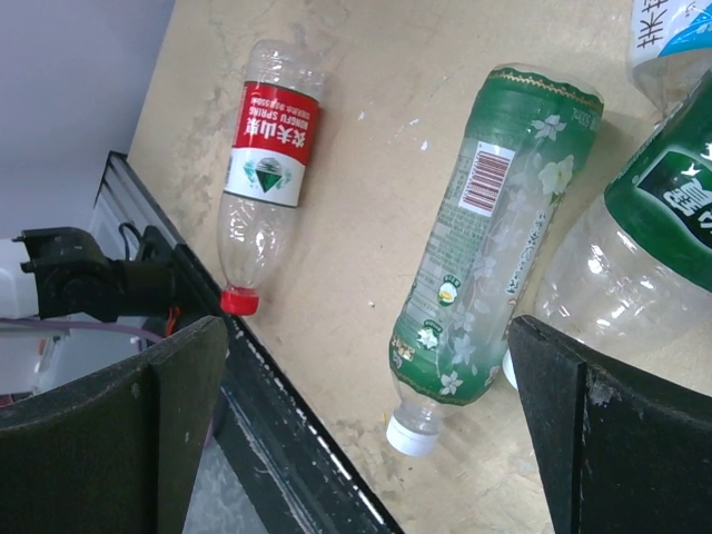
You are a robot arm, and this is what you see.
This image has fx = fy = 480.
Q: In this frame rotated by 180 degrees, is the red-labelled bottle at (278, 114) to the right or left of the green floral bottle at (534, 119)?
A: Right
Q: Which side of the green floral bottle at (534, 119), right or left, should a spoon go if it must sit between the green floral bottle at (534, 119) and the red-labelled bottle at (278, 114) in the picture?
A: Left
